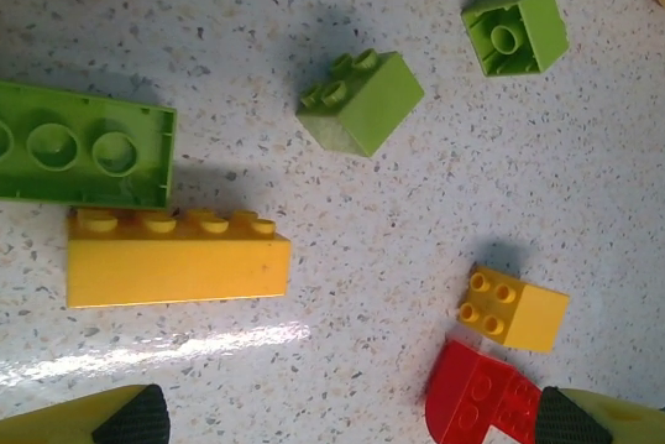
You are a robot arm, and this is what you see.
If you start at the yellow lego at x=129, y=257 and move toward the green lego at x=25, y=142 in the picture, do you go down or up?

up

When the green lego at x=25, y=142 is moved to the yellow lego at x=129, y=257, does it go right or left in the photo?

right

